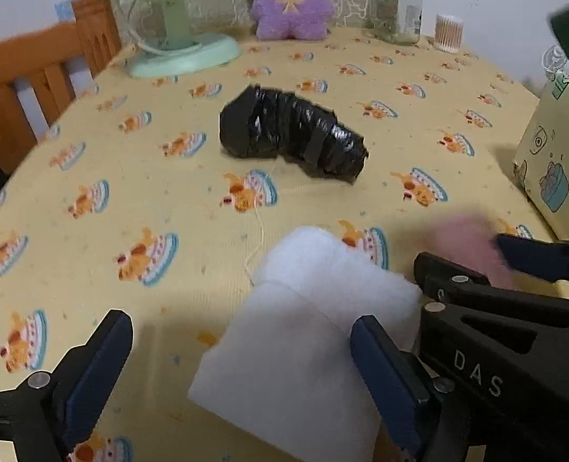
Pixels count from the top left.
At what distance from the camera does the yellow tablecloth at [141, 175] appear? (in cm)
22.4
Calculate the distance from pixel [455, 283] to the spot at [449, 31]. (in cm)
59.0
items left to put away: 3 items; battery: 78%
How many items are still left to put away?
3 items
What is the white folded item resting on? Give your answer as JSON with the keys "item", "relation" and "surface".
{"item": "white folded item", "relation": "on", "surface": "patterned tablecloth"}
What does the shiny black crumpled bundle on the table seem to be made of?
Thin plastic
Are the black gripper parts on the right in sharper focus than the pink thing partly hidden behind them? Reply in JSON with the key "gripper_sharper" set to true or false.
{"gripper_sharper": true}
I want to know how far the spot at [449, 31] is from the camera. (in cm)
47.1
